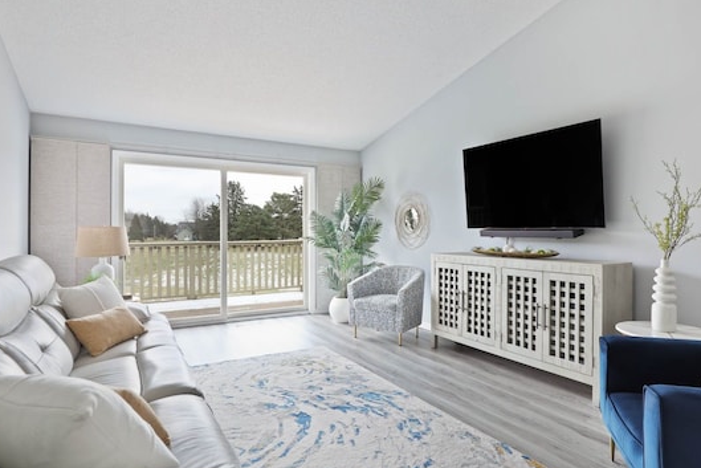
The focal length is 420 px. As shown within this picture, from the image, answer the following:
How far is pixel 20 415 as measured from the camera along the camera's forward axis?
2.85 ft

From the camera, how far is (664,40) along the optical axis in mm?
2656

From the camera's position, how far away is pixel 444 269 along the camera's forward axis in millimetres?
3916

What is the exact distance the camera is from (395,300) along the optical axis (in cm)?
420

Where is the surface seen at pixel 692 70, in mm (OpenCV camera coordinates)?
(2108, -1004, 2521)

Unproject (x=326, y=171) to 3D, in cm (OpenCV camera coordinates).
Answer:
(-31, -83, 566)

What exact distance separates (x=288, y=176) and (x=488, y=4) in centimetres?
324

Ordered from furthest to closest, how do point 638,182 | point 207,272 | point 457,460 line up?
point 207,272
point 638,182
point 457,460

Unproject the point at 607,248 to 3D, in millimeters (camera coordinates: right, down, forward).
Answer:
(1882, 106, 3020)

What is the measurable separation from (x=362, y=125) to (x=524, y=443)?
12.8ft

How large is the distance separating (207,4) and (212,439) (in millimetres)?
2815

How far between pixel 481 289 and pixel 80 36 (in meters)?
3.67

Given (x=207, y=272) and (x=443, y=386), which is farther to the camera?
(x=207, y=272)

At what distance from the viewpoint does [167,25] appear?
317 cm

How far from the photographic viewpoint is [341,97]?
442 centimetres

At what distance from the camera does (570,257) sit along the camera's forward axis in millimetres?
3282

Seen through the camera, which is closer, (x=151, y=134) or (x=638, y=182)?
(x=638, y=182)

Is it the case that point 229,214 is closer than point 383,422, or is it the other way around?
point 383,422

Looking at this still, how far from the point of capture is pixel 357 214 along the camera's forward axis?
5258 millimetres

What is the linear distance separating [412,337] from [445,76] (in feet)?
8.82

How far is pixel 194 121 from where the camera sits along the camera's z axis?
4.63 meters

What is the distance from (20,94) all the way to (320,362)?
3.47m

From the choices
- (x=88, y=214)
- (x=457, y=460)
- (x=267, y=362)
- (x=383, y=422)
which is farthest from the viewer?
(x=88, y=214)
